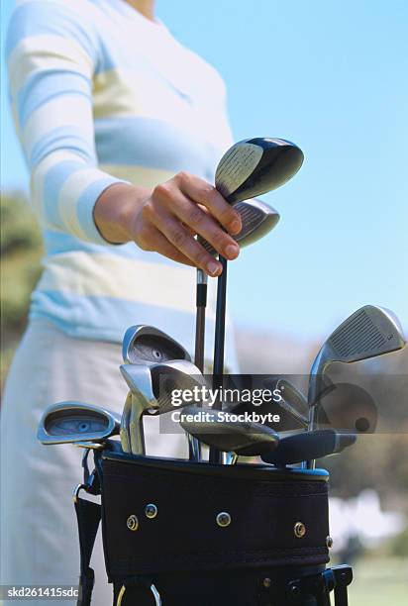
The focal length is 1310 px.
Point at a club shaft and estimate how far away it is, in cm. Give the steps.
Pixel: (219, 347)
Opposite edges: (215, 461), (223, 257)
Size in pixels = √((223 - 215)² + (461 - 257)²) = 204 px
Actual size ≈ 24.8 cm
Distance = focal length × actual size / size in pixels = 1310 × 24.8 / 204 = 159.3 cm
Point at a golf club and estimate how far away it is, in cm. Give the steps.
Pixel: (243, 185)
Opposite edges: (210, 458), (263, 138)
Size in pixels = √((263 - 210)² + (458 - 138)²) = 324 px
Actual size ≈ 37.3 cm
Distance = focal length × actual size / size in pixels = 1310 × 37.3 / 324 = 150.8 cm
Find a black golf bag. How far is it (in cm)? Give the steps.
Pixel: (207, 534)
Opposite edges: (78, 516), (350, 569)
Size in pixels = √((350 - 78)² + (569 - 516)²) = 277 px
Actual size ≈ 29.8 cm
Distance = focal length × actual size / size in pixels = 1310 × 29.8 / 277 = 140.9 cm
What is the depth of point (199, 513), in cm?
140.4
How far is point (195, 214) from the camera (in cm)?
156.0
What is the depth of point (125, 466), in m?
1.441
